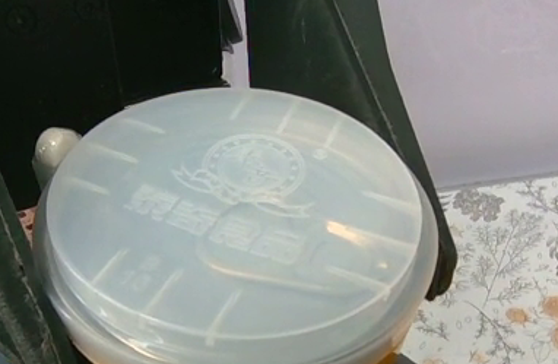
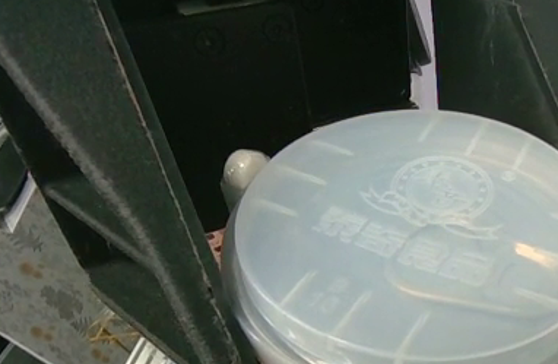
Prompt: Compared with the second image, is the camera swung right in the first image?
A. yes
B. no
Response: A

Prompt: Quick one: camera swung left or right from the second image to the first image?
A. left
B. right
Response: B

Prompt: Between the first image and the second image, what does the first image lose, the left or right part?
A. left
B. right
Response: A

